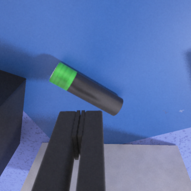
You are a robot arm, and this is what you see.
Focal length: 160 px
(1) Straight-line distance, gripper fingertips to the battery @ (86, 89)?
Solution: Distance is 22 mm.
